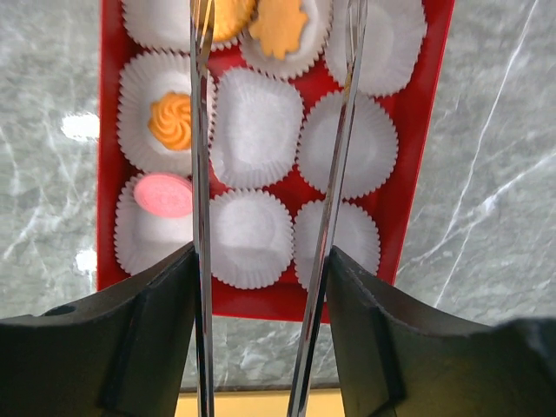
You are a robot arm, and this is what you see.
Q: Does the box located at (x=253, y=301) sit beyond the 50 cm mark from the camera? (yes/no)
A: no
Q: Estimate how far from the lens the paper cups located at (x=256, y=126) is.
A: 23.6 cm
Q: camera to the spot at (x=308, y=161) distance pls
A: 24.6 cm
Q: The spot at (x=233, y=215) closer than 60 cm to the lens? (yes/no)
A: yes
